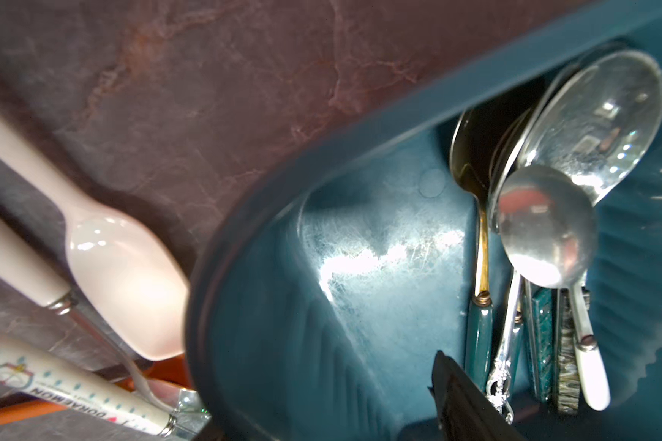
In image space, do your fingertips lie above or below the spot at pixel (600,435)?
above
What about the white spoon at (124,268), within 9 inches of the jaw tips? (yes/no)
yes
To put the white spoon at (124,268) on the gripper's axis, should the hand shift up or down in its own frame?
up
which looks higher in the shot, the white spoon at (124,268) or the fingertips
the white spoon at (124,268)
